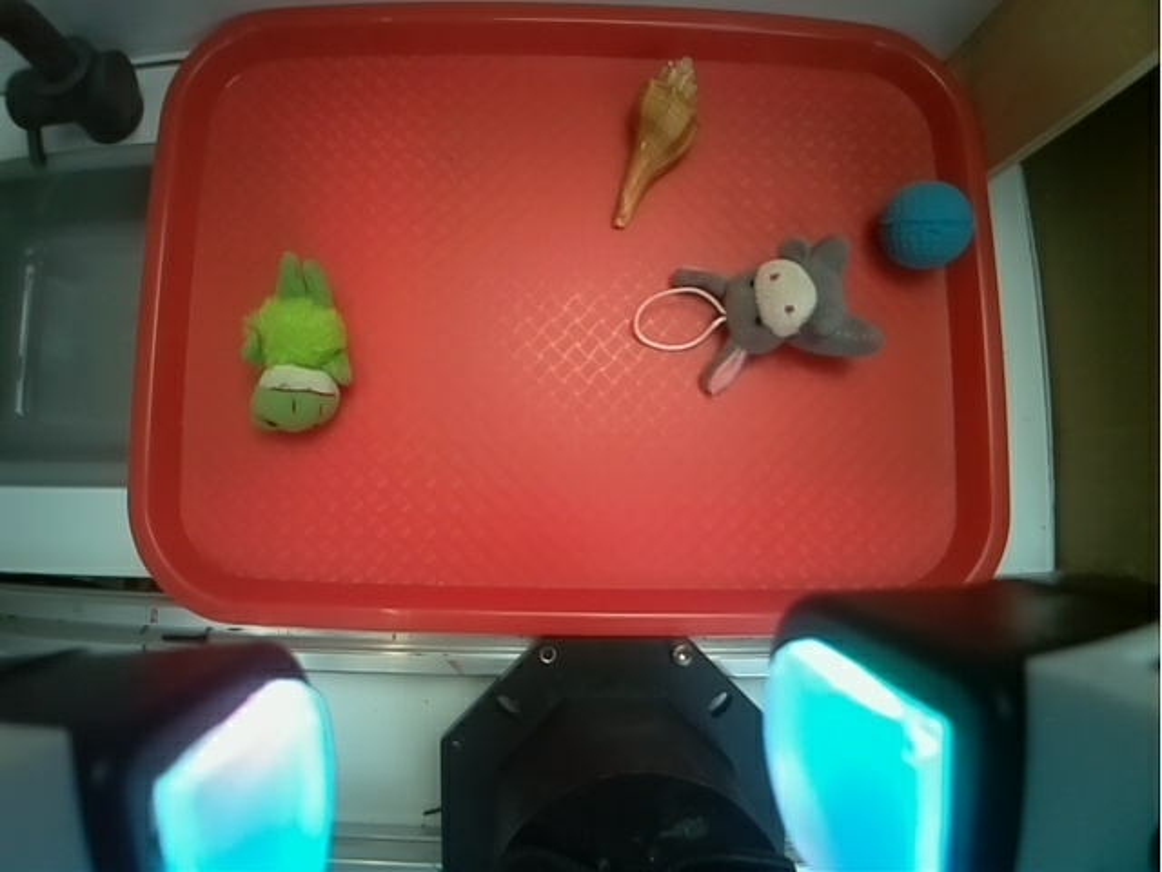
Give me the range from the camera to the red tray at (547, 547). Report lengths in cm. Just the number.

29.1

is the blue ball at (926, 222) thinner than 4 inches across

yes

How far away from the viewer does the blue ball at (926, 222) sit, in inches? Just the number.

11.0

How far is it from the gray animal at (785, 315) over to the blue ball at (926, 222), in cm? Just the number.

9.4

